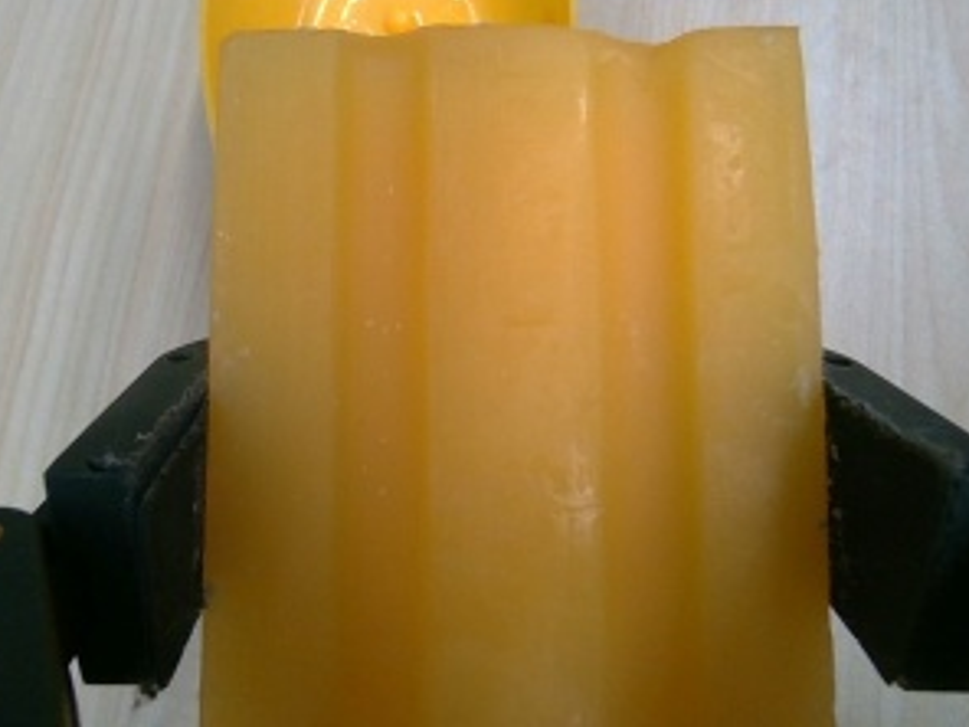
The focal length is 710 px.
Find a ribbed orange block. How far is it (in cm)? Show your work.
Pixel: (515, 535)
Edge pixels: (211, 376), (816, 376)
Size in pixels = 816 − 211 = 605 px
Actual size ≈ 6.5 cm
Distance from the camera = focal length × actual size / size in pixels = 710 × 6.5 / 605 = 7.6 cm
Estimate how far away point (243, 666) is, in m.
0.075
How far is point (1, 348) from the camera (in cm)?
20.1
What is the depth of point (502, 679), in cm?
7.2
